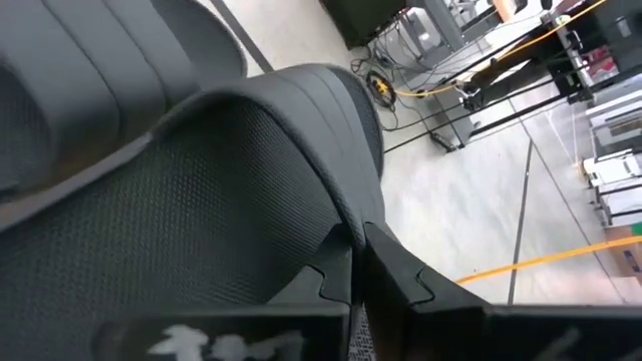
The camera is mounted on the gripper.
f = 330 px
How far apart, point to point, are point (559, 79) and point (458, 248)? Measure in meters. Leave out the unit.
1.30
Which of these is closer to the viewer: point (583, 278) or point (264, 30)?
point (264, 30)
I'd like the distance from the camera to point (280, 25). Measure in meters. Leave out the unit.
1.81
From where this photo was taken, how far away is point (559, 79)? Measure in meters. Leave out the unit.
2.11
